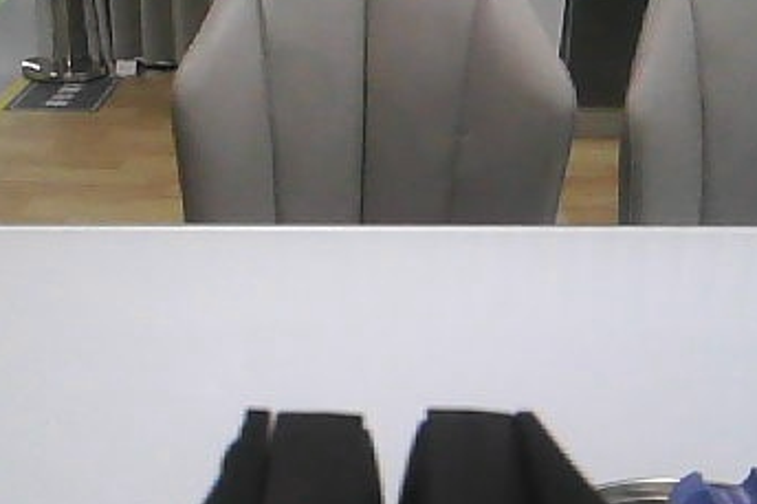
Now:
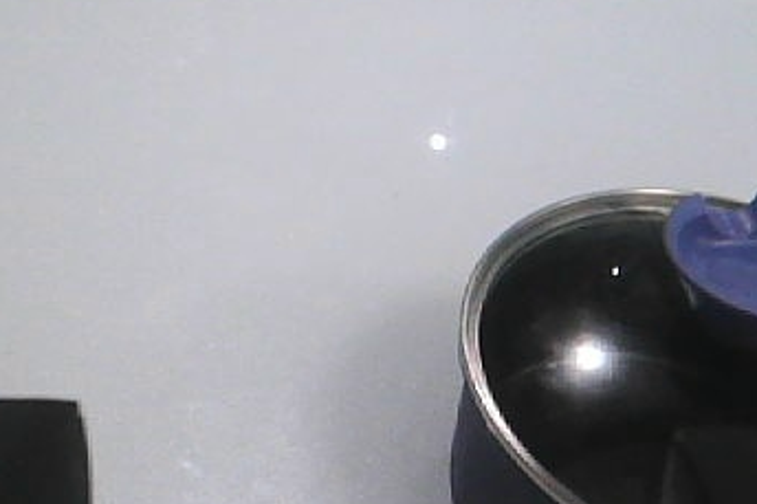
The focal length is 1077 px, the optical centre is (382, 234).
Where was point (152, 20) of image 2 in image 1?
[190, 352]
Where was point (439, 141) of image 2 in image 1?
hidden
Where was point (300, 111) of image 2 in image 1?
hidden
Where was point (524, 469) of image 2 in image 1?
out of view
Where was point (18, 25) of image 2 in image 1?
[68, 362]
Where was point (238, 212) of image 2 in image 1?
out of view
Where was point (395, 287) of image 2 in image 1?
out of view
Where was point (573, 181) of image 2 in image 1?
hidden
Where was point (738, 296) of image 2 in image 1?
out of view
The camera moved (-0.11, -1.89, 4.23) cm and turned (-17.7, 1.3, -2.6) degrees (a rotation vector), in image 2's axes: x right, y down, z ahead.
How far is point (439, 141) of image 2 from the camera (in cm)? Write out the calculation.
Same point in image 1: hidden, so can't triangulate
Depth ≈ 58.7 cm
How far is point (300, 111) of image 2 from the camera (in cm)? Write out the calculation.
Same point in image 1: hidden, so can't triangulate
Depth ≈ 59.9 cm
